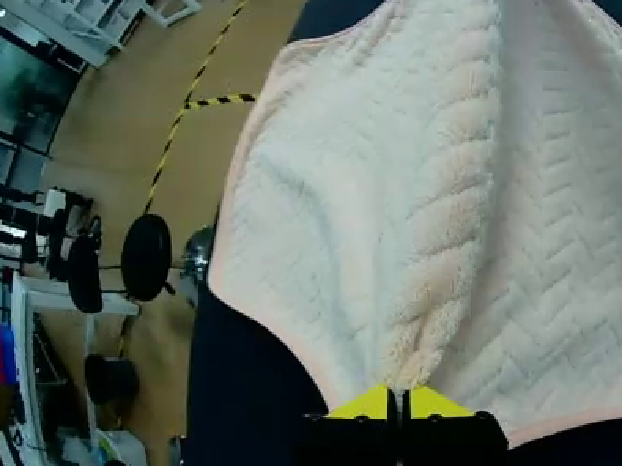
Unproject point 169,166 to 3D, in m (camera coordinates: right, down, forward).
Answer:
(-0.777, -0.357, 1.661)

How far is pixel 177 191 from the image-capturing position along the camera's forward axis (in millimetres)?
1578

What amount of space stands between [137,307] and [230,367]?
1500 mm

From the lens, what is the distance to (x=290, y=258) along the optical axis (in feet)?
0.893

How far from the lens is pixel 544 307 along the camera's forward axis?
15.3 centimetres

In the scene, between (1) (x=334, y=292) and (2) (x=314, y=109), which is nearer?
(1) (x=334, y=292)

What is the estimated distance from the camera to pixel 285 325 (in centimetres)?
25.4

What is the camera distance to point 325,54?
1.046 ft

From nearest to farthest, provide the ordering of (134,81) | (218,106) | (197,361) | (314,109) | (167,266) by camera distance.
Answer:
(314,109), (197,361), (167,266), (218,106), (134,81)

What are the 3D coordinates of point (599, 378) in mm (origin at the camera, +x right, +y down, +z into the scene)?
(177, 93, 137)

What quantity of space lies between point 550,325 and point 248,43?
1.913m

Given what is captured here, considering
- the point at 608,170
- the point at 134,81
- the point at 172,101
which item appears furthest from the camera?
the point at 134,81

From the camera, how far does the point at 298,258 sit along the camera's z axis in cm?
26.6

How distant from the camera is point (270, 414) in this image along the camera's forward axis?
0.982 feet

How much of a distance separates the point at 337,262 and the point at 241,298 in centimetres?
11.5

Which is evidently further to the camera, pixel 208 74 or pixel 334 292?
pixel 208 74

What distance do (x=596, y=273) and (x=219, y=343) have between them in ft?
1.163

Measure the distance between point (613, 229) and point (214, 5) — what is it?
2.653 metres

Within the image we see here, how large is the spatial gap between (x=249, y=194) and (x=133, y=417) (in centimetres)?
184.7

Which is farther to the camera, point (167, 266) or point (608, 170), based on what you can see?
point (167, 266)

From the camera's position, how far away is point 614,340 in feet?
0.449

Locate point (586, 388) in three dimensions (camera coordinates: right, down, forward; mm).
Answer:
(167, 99, 139)

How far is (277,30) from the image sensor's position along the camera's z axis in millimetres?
1542
